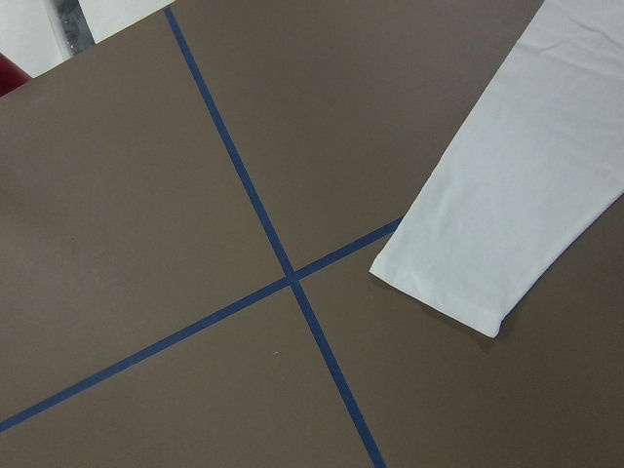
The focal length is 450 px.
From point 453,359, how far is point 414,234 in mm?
124

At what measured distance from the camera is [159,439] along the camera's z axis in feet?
1.46

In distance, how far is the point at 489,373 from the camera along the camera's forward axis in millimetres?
411

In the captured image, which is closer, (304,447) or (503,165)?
(304,447)

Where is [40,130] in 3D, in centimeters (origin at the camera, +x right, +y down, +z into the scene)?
(-34.3, -13.4, 56.9)

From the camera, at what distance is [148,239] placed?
1.653 ft

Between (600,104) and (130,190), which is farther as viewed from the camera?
(130,190)

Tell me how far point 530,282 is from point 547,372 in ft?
0.27

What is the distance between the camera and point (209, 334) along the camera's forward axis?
0.46 meters

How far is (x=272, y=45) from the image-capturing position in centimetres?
54.4

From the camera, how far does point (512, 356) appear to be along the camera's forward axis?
41.1cm

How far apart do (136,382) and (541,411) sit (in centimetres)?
38.6

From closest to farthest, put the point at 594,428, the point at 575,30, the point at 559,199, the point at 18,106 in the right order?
the point at 594,428 < the point at 559,199 < the point at 575,30 < the point at 18,106

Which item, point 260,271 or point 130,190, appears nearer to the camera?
point 260,271

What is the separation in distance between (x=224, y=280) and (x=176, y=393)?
121 millimetres

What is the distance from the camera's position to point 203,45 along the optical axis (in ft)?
1.84

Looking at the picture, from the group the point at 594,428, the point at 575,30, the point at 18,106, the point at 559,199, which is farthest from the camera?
the point at 18,106

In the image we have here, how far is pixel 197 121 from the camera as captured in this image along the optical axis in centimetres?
53.4

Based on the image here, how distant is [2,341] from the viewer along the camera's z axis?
501 millimetres

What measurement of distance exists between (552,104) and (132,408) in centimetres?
52.9

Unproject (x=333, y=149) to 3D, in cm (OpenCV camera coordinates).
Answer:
(2.3, -9.5, 49.4)

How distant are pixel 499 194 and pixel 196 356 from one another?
13.58 inches

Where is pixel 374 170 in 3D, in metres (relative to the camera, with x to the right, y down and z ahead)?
(0.066, -0.071, 0.480)
